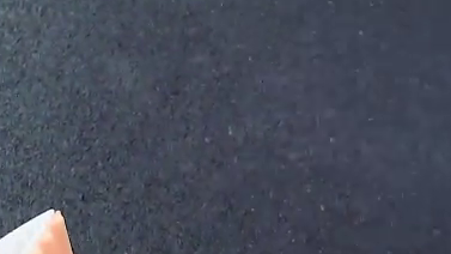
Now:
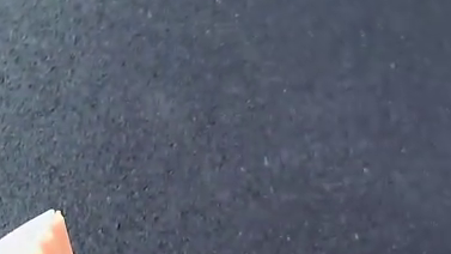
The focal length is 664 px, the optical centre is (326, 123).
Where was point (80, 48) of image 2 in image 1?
[46, 19]
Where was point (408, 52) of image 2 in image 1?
[377, 20]
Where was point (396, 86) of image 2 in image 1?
[364, 55]
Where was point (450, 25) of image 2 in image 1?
out of view
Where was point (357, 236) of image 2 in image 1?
[322, 207]
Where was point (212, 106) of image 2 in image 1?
[176, 75]
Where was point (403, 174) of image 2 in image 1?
[370, 144]
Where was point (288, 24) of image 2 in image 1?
out of view
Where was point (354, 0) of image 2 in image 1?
out of view
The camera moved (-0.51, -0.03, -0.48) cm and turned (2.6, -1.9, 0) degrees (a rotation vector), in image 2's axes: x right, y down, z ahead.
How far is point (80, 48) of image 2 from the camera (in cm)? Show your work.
In image 1: (46, 19)
Lens distortion: too large to triangulate
Depth by eye ≈ 28.9 cm
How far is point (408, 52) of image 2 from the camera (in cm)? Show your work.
In image 1: (377, 20)
Lens distortion: small
With the camera's turn undone = (377, 20) rotated by (-2.6, 1.9, 0) degrees = (399, 50)
Shift in x = 399 - 408 = -9 px, too small to triangulate
Depth by eye ≈ 31.2 cm
